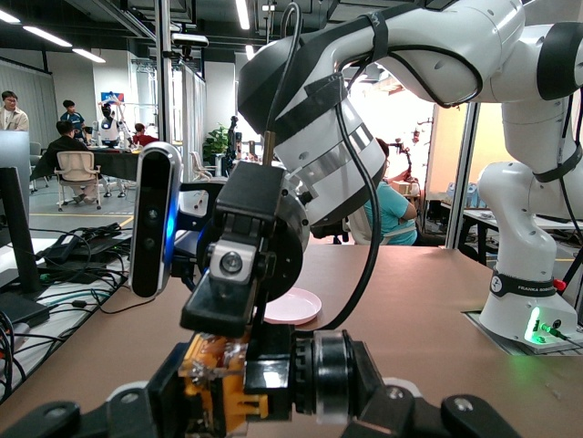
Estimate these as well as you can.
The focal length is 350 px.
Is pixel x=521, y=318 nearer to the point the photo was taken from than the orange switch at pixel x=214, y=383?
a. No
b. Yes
a.
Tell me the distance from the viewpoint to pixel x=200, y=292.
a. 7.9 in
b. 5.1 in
b.
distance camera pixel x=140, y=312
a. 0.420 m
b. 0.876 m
b.
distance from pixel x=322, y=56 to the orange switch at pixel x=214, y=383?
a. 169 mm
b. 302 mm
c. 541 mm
b.
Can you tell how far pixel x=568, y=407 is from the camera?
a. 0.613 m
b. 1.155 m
a.
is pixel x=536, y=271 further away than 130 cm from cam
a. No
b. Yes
a.
